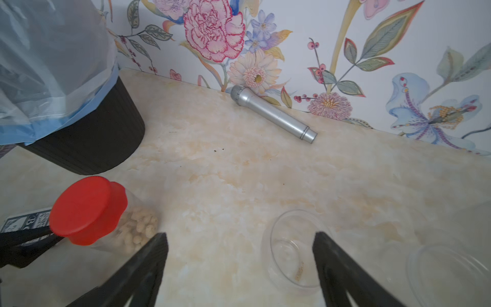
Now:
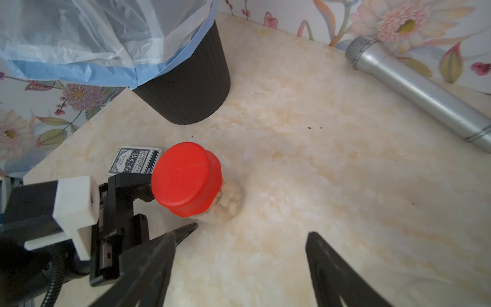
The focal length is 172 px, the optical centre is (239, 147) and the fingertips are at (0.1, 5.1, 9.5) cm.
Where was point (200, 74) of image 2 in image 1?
[109, 122]
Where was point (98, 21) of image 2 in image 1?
out of view
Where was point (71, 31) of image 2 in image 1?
out of view
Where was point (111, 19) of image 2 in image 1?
[2, 84]
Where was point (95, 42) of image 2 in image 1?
out of view
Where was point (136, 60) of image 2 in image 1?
[33, 117]
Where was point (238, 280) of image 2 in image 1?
[171, 298]
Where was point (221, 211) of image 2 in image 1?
[138, 238]
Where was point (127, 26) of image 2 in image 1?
[22, 89]
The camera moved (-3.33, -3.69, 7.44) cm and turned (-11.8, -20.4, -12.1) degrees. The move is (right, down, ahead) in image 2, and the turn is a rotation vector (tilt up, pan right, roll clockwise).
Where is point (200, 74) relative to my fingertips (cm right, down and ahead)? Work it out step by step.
Match in image 1: (109, 122)
Lens distortion: small
Without the rotation = (109, 122) rotated by (11.8, 20.4, 12.1) degrees = (193, 73)
Shift in x = 193 - 200 = -7 px, too small to triangulate
Depth ~ 28.8 cm
Right of the camera ~ -6.6 cm
Down from the camera ~ -11.4 cm
Offset = (right, down, depth) - fingertips = (-6.6, -11.4, 28.8) - (0.1, 5.1, 9.5) = (-6.7, -16.5, 19.3) cm
Between the fingers? no
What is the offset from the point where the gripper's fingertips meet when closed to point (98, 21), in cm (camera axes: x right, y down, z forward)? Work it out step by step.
Match in image 1: out of view, so can't triangulate
Depth ~ 17.9 cm
Right of the camera ~ -14.8 cm
Down from the camera ~ -12.2 cm
Offset = (right, down, depth) - fingertips = (-14.8, -12.2, 17.9) - (0.1, 5.1, 9.5) = (-14.9, -17.3, 8.4) cm
Between the fingers? no
